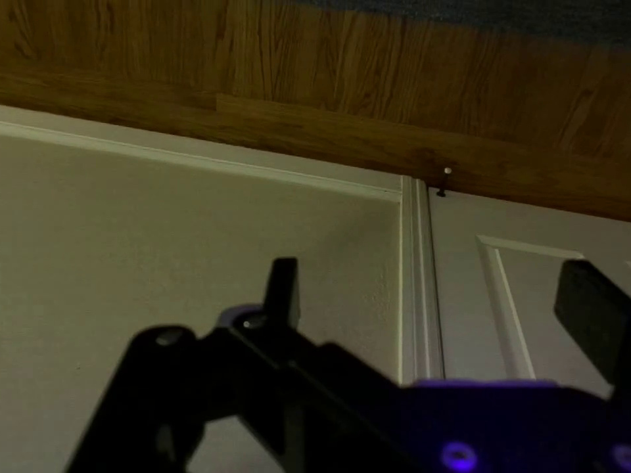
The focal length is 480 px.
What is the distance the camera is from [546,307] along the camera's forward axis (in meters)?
0.926

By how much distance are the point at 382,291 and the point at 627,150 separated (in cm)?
79.7

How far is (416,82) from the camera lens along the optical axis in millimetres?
1183

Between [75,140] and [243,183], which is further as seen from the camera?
[75,140]

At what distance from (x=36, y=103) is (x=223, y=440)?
1.168m

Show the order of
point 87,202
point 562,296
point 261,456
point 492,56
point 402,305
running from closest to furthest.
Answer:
point 562,296
point 261,456
point 402,305
point 87,202
point 492,56

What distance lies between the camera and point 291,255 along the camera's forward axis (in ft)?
3.178

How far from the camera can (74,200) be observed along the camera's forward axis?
3.427ft

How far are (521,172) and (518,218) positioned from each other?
5.32 inches

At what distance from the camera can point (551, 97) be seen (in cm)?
115.2

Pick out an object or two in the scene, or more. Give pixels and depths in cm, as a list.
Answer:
- small doorstop [443,183]: 128.6 cm

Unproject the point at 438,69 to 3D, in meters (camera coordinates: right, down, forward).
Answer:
(0.299, -0.407, 1.160)

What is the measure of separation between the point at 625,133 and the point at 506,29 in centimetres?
41.0

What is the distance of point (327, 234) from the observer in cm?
104.7

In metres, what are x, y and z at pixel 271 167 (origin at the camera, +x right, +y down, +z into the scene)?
(-0.112, -0.180, 1.263)

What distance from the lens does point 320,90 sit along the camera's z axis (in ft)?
4.042

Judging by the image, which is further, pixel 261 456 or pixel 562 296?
pixel 261 456

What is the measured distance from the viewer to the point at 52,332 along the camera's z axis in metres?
0.741
